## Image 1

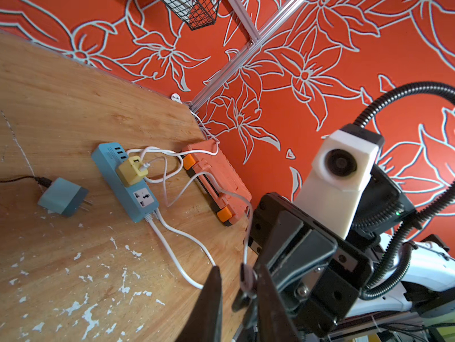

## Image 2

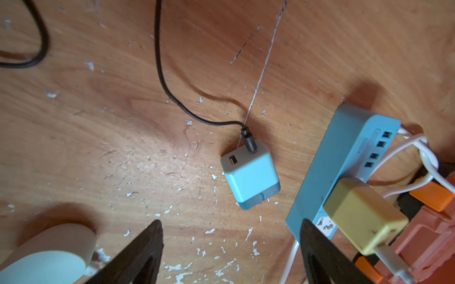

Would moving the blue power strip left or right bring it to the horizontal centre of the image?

left

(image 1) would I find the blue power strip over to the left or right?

left

